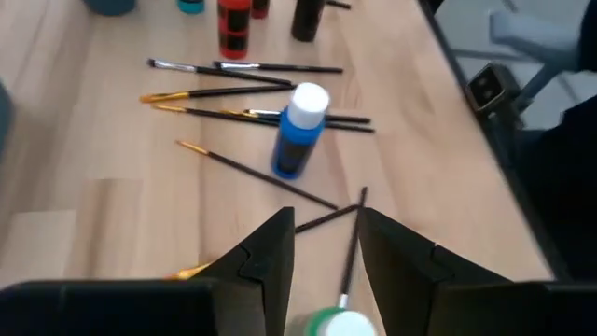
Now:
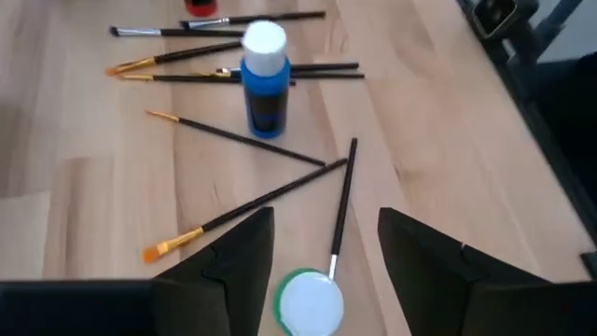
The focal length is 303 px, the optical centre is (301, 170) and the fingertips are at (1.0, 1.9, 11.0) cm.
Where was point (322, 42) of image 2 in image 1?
[338, 96]
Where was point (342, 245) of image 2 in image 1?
[351, 285]
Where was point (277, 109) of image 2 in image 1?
[303, 155]
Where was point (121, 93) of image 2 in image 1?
[153, 121]
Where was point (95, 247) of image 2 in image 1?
[117, 269]
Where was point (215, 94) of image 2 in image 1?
[240, 132]
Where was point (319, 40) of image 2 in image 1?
[336, 94]
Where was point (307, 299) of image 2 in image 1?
out of view
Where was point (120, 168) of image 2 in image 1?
[147, 193]
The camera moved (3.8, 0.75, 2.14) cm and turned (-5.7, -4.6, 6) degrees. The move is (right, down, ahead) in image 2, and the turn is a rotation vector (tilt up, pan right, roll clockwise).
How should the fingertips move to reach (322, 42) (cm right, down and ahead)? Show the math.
Match in image 1: (338, 96)
Lens distortion: small
With the camera's turn undone = (338, 96) rotated by (5.7, 4.6, -6) degrees = (355, 57)
Parallax in x = 355 - 322 = 33 px
Pixels from centre = 355 - 301 = 54 px
Depth = (focal length * move right - pixels from centre * move ahead) / parallax = (303 * 3.8 - 54 * 2.14) / 33 = (1151.4 - 115.56) / 33 = 1035.84 / 33 = 31.4 cm
Right of the camera = (x - centre x) * depth / focal length = (322 - 301) * 31.4 / 303 = 2.2 cm
Down from the camera = (y - centre y) * depth / focal length = (42 - 170) * 31.4 / 303 = -13.3 cm
Offset = (right, down, depth) - fingertips = (2.2, -13.3, 31.4) - (1.0, 1.9, 11.0) = (1.2, -15.2, 20.4) cm
If I closed now, would that point be between the fingertips? no
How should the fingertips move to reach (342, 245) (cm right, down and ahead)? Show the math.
Match in image 1: (351, 285)
Lens distortion: small
With the camera's turn undone = (351, 285) rotated by (5.7, 4.6, -6) degrees = (385, 246)
Parallax in x = 385 - 342 = 43 px
Pixels from centre = 385 - 301 = 84 px
Depth = (focal length * move right - pixels from centre * move ahead) / parallax = (303 * 3.8 - 84 * 2.14) / 43 = (1151.4 - 179.76) / 43 = 971.64 / 43 = 22.6 cm
Right of the camera = (x - centre x) * depth / focal length = (342 - 301) * 22.6 / 303 = 3.1 cm
Down from the camera = (y - centre y) * depth / focal length = (245 - 170) * 22.6 / 303 = 5.6 cm
Offset = (right, down, depth) - fingertips = (3.1, 5.6, 22.6) - (1.0, 1.9, 11.0) = (2.1, 3.7, 11.6) cm
If I closed now, would that point be between the fingertips? no
